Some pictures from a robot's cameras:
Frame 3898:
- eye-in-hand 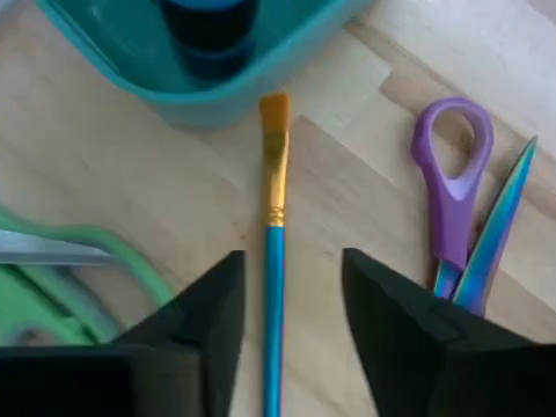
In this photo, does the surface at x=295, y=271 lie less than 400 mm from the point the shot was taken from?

yes

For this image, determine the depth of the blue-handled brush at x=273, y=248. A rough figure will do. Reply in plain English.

Maybe 159 mm.

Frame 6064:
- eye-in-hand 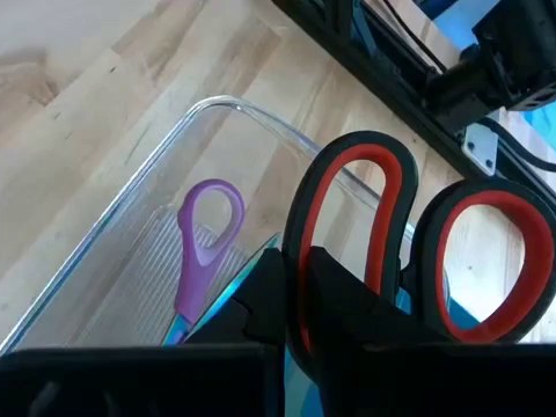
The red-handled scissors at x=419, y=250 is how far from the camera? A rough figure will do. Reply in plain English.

That's 112 mm.

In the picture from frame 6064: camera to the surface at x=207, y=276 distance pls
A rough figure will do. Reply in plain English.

Somewhere near 234 mm.

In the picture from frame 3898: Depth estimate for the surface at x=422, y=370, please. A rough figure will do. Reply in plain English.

Looks like 65 mm.

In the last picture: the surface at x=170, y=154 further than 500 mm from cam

no

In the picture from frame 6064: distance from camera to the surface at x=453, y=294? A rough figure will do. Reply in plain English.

Somewhere near 347 mm.

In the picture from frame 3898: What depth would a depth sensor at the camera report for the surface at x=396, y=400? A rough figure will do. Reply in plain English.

75 mm from the camera.

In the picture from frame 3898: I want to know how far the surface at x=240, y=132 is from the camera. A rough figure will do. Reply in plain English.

It's about 163 mm away.

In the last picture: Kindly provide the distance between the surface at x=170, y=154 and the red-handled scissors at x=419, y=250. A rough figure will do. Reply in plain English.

Roughly 178 mm in a straight line.

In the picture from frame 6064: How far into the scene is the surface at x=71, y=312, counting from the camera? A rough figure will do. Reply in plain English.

Maybe 190 mm.

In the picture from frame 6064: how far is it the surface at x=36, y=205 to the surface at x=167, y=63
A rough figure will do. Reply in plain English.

Straight line: 130 mm.

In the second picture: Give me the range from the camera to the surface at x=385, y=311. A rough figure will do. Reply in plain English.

I'd say 70 mm.

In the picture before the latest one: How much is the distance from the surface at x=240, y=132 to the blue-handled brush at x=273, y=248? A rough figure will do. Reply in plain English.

Close to 52 mm.

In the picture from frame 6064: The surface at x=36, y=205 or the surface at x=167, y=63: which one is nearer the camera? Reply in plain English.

The surface at x=36, y=205, by the look of it.

